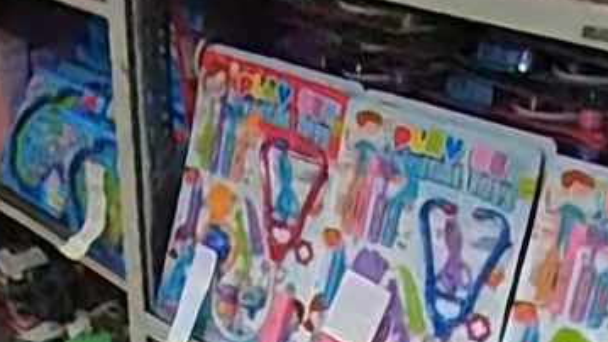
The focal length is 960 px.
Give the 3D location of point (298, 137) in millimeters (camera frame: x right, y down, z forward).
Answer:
(-7, -48, 1422)

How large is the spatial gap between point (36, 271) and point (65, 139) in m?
0.584

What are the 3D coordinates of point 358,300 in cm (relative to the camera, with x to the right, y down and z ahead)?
(7.2, 17.2, 127.3)

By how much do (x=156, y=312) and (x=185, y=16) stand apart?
0.475 meters

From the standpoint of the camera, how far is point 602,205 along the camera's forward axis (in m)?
1.074

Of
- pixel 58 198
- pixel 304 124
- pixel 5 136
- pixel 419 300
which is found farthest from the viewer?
pixel 5 136

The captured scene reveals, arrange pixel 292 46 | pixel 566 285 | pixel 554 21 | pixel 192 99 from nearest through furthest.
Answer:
pixel 554 21
pixel 566 285
pixel 192 99
pixel 292 46

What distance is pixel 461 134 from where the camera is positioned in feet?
3.955

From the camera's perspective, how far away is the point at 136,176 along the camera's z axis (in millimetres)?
1596

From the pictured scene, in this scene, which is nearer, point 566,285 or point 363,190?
point 566,285

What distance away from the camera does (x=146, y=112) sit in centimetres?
160.9

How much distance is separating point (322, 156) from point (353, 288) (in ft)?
0.656

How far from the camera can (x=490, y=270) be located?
1149 millimetres

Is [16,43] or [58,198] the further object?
[16,43]

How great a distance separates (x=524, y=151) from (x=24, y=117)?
1.424m

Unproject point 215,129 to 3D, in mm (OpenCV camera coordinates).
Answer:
(-139, -66, 1551)

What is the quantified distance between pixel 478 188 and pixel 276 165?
0.359 m

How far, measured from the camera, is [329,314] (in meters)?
1.304

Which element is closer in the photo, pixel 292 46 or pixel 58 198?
pixel 292 46

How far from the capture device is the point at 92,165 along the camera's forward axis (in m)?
1.751

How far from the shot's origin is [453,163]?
1216mm

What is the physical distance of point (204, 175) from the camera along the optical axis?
1538mm

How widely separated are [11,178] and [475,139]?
1.327 m
